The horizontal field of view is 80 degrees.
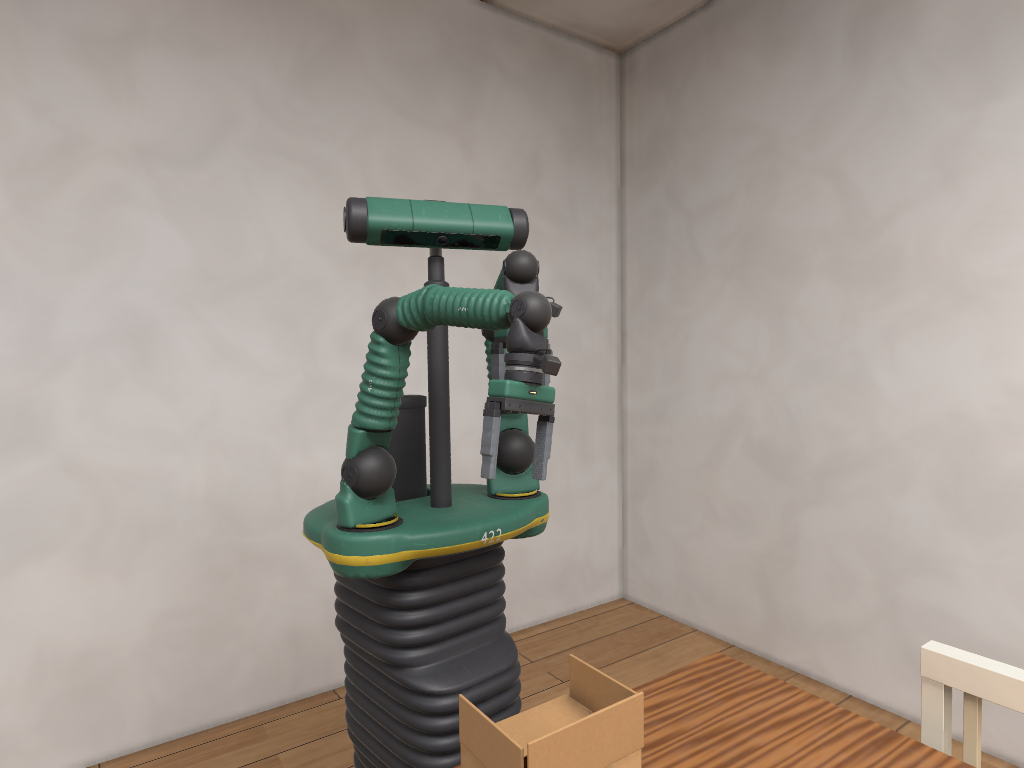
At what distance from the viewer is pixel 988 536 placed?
230.4 cm

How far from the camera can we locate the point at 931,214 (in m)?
2.427

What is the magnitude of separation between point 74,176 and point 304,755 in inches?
91.96

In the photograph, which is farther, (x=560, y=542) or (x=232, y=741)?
(x=560, y=542)

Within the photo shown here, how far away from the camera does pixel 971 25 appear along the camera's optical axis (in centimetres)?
230.1

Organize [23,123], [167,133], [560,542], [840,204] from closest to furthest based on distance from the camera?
[23,123]
[167,133]
[840,204]
[560,542]

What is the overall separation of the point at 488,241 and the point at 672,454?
8.210 ft

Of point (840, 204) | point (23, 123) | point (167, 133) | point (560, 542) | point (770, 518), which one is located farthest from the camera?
point (560, 542)

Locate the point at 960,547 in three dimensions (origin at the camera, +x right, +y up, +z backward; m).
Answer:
(1.740, -0.634, -2.379)

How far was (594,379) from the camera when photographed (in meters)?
3.728

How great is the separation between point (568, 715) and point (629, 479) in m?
2.887

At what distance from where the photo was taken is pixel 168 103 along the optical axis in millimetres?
2412

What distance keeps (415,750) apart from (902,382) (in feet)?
7.664

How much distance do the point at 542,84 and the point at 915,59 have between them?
5.901ft

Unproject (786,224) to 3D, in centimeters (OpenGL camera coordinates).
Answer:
(131.0, 76.1, -292.7)

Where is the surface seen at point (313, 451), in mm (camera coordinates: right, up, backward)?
(-895, -304, -2765)

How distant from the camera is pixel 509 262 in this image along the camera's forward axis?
1.223m

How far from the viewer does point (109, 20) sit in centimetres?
229.7

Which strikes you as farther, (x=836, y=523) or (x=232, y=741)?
(x=836, y=523)

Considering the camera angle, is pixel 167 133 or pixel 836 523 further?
pixel 836 523

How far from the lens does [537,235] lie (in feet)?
11.347

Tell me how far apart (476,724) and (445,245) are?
0.917m

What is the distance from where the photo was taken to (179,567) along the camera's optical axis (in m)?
2.468
